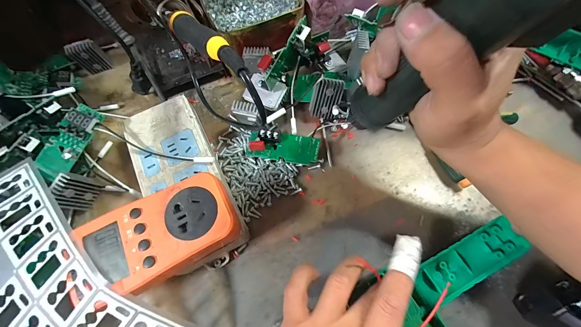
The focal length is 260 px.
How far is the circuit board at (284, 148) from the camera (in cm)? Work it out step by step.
Opposite edges: (246, 149), (318, 159)
True size ≈ 8.0 cm
Apparent size = √((318 − 246)² + (159 − 149)²) = 73 px
Distance = focal length × true size ÷ apparent size = 260 × 8.0 ÷ 73 = 28.5 cm
